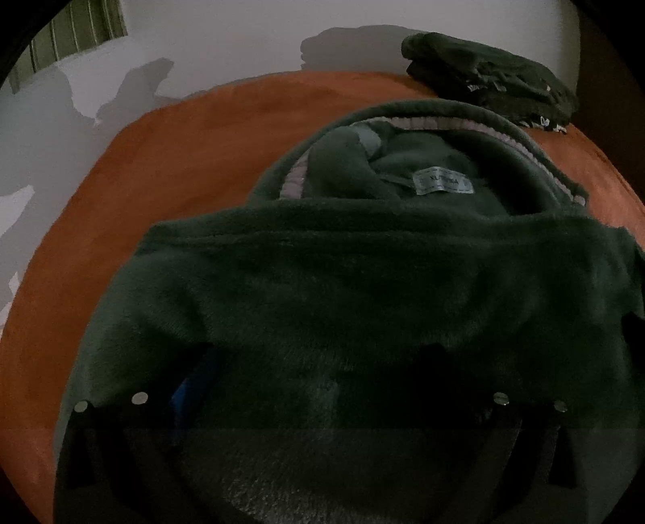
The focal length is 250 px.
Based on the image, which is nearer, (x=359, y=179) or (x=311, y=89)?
(x=359, y=179)

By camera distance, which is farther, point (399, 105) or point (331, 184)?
point (399, 105)

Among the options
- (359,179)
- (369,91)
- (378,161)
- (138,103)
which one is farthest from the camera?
(138,103)

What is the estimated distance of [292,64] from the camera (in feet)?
2.00

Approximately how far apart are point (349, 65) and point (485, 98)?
1.815ft

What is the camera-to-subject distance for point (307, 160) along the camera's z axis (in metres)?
0.16

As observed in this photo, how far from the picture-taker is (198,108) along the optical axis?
43.9 cm

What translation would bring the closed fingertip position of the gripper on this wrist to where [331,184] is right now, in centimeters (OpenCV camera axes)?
(0.7, -8.6, 1.0)

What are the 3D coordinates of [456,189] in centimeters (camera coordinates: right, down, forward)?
(11.0, -6.6, 17.1)

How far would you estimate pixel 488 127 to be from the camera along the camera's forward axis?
0.566ft

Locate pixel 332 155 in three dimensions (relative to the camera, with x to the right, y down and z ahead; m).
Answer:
(0.008, -0.073, 0.145)

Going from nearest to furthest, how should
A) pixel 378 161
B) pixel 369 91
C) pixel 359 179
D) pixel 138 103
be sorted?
pixel 359 179 → pixel 378 161 → pixel 369 91 → pixel 138 103

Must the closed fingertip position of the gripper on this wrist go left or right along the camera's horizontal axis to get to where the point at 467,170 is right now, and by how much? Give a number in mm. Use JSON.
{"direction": "right", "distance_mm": 134}

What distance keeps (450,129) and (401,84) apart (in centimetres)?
29.0

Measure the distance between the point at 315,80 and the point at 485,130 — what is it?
15.77 inches

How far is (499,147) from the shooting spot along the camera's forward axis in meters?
0.16

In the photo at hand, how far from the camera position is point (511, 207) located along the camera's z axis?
156 mm

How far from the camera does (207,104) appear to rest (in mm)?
441

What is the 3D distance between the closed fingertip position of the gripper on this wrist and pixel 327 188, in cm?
8.5

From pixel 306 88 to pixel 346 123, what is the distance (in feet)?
0.93

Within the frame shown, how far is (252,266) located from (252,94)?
18.87 inches

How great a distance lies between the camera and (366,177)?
5.38 inches

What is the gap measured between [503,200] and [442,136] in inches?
3.96

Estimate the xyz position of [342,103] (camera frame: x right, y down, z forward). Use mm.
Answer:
(34, -254, 313)

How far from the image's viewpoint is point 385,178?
0.586 ft

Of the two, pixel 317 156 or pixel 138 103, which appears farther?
pixel 138 103
